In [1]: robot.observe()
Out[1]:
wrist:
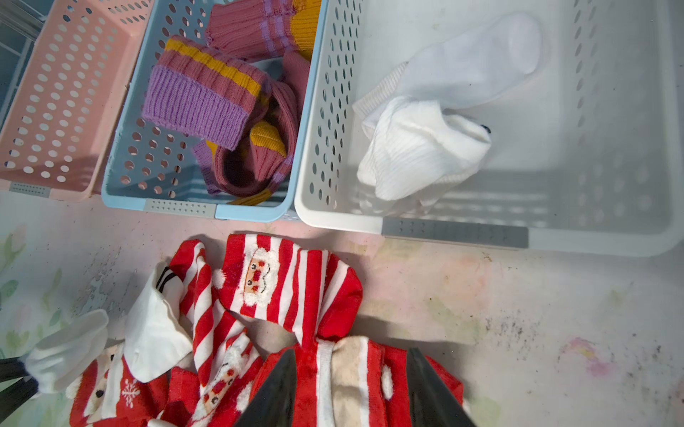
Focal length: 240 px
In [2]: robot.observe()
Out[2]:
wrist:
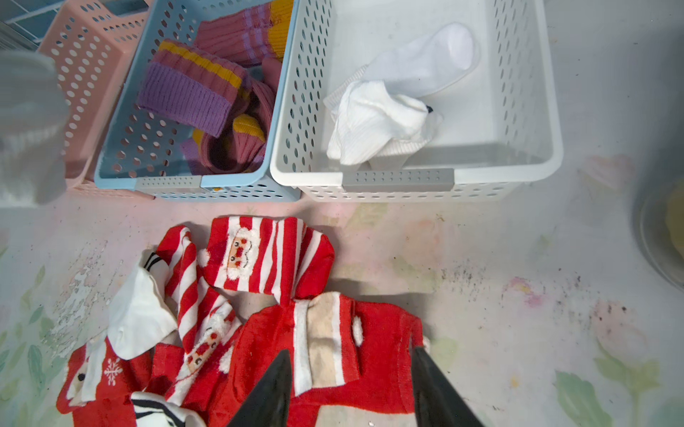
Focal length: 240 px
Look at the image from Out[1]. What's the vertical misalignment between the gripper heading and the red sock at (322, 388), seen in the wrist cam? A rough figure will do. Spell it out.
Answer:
One hundred seventeen millimetres down.
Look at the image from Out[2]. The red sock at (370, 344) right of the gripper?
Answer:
Yes.
